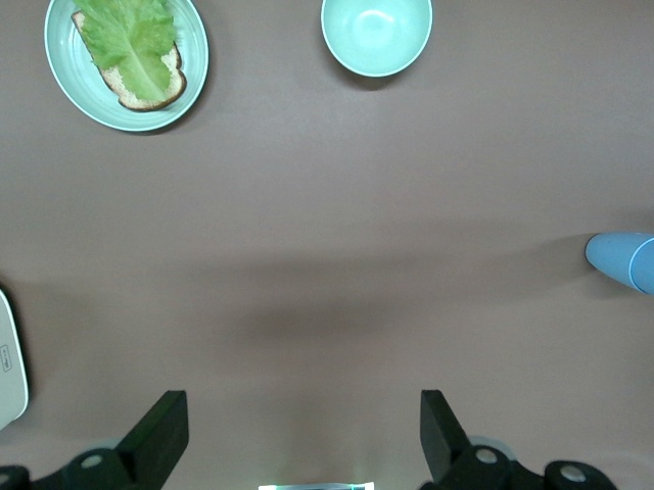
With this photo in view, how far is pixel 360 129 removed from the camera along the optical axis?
55.4 centimetres

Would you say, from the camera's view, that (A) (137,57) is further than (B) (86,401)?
No

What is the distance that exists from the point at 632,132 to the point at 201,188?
62.9cm

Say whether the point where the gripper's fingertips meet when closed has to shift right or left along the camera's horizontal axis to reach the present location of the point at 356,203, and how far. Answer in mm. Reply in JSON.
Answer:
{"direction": "right", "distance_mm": 48}

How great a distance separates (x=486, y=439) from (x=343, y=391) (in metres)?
0.261

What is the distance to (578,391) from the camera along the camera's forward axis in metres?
0.656

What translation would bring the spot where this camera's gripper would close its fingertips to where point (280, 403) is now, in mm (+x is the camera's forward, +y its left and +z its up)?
(470, 70, -186)

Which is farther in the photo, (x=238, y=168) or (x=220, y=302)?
(x=220, y=302)

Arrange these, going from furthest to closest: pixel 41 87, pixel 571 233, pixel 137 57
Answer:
pixel 571 233 → pixel 41 87 → pixel 137 57

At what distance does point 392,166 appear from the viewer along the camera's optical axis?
567mm

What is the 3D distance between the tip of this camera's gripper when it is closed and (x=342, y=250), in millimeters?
429

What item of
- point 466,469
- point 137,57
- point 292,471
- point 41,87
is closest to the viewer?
point 466,469

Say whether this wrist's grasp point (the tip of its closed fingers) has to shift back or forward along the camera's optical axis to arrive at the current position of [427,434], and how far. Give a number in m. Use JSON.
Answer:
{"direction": "back", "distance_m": 0.025}

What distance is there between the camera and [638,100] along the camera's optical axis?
56.5 cm

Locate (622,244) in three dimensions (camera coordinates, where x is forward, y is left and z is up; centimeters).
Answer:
(53.5, -39.9, 0.7)

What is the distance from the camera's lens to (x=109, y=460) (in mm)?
104

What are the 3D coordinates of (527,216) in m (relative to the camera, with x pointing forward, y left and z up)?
(0.592, -0.297, 0.049)

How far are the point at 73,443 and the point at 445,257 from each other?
660mm

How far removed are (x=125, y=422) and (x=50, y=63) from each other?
0.528m

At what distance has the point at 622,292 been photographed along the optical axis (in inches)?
24.57

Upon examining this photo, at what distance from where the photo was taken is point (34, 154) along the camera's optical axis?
0.540 metres

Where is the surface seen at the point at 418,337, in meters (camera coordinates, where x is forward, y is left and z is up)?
(0.622, -0.139, -0.138)

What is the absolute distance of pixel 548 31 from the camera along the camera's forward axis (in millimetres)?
540

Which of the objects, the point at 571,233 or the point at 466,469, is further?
the point at 571,233

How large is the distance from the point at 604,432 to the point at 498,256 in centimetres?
37.9

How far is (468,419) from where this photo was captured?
65.6 cm

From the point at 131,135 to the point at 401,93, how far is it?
1.236ft
